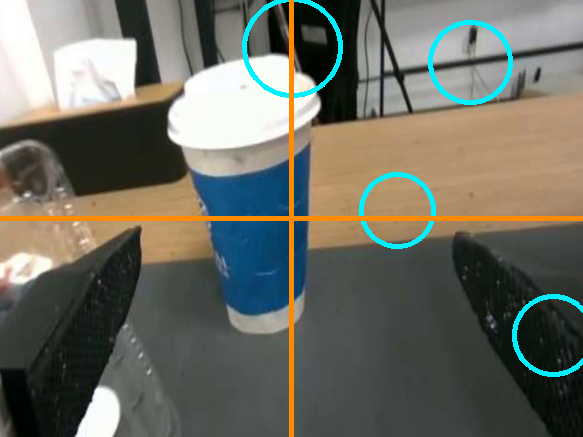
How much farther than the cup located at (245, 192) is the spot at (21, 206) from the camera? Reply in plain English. Estimated 5.5 cm.
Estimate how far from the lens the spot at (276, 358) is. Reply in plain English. I'd say 25.1 cm.
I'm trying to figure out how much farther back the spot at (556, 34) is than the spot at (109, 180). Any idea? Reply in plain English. Roughly 187.9 cm.
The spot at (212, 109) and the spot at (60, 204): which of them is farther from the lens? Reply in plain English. Farther: the spot at (60, 204)
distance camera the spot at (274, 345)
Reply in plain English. 25.9 cm from the camera.
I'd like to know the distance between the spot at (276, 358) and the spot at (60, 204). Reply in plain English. Around 18.1 cm.
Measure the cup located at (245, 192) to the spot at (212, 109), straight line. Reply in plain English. My estimate is 4.2 cm.
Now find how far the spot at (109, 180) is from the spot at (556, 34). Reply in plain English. Close to 272.7 cm.
